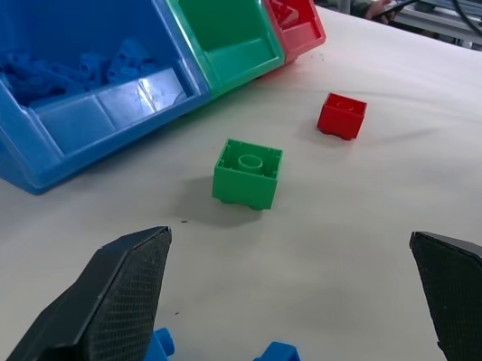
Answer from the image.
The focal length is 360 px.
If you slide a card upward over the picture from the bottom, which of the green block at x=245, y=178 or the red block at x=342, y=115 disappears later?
the red block
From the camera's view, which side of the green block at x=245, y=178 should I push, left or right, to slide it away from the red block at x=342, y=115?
right
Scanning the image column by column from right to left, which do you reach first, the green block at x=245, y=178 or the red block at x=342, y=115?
the red block
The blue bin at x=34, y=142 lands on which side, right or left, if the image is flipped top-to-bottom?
left
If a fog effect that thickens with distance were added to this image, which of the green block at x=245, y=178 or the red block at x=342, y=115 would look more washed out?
the red block
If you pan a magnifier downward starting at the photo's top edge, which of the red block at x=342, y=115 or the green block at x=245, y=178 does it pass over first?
the red block
